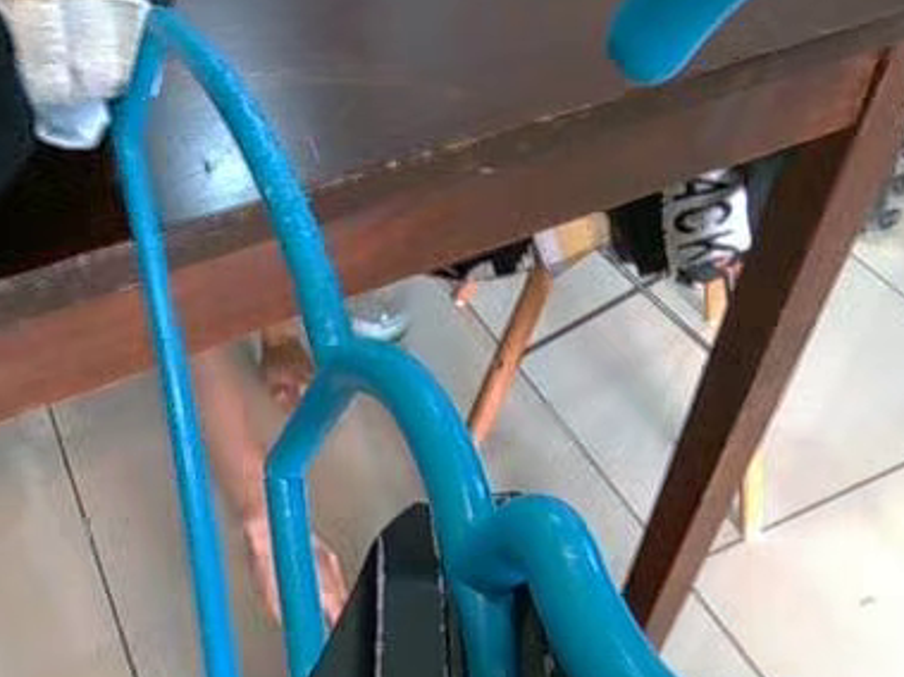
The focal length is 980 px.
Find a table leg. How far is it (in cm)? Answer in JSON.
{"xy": [833, 177], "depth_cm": 52.0}
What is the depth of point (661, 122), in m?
0.43
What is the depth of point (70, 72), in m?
0.26
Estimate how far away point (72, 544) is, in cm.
109.5
